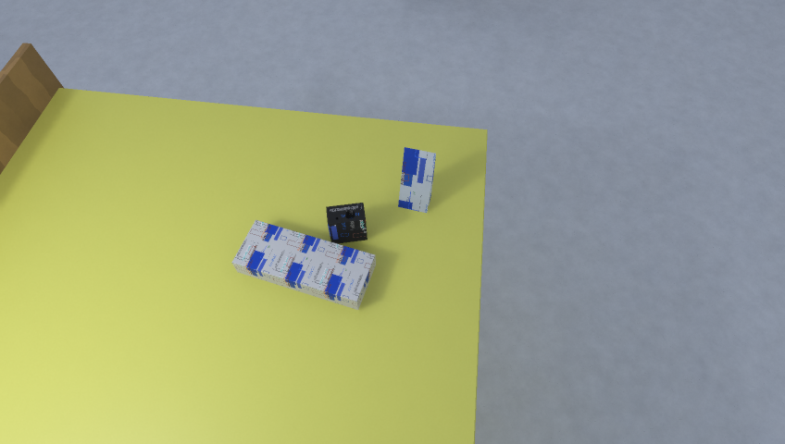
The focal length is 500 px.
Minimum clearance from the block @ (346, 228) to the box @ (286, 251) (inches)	0.6
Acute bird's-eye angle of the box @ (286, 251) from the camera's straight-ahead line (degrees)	72
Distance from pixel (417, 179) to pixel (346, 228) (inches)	6.9
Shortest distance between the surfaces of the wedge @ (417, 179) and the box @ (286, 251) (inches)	5.7
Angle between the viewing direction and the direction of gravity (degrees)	32
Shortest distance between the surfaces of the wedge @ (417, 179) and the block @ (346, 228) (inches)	3.2
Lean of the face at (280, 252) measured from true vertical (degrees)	90
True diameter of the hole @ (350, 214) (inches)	0.8
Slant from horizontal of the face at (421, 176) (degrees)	73
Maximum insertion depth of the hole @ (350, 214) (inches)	0.6
